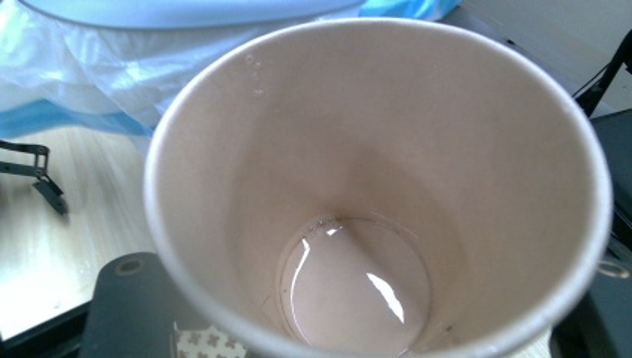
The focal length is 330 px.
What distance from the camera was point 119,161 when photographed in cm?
38.4

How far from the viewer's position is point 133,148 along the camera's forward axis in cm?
39.6

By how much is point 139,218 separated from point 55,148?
15.6cm

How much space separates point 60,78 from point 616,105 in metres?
1.62

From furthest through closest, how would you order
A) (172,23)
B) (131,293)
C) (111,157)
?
(111,157)
(172,23)
(131,293)

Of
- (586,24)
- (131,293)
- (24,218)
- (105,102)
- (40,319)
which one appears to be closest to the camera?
(131,293)

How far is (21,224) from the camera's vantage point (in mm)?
332

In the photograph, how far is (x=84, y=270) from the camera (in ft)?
1.02

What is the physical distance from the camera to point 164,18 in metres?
0.14

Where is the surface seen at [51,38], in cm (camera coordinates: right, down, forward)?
(-12.2, -6.5, 14.9)

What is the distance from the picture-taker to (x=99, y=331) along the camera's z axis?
0.05 meters

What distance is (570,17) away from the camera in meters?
1.24

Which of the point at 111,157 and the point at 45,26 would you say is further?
the point at 111,157

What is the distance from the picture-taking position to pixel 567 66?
4.355 ft

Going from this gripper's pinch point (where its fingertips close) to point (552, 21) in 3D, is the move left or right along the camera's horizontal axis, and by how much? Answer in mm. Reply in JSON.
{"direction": "right", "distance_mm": 941}

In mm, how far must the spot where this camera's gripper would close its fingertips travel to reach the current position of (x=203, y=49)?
98

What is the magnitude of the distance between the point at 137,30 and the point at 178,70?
0.02 meters

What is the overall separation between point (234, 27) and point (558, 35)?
1.62 meters

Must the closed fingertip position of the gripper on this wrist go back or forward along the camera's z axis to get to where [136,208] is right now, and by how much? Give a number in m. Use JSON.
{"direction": "forward", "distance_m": 0.239}

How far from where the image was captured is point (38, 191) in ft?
1.17

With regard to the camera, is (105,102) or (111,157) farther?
(111,157)

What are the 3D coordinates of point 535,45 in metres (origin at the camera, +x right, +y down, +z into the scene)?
(0.945, -0.571, 1.378)

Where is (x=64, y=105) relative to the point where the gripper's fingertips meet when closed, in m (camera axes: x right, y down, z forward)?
(-0.148, -0.047, 0.066)

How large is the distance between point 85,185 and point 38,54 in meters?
0.25

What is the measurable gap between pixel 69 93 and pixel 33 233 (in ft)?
0.80

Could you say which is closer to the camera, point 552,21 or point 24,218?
point 24,218

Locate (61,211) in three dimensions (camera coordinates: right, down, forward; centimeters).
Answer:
(-26.2, 3.4, 33.3)
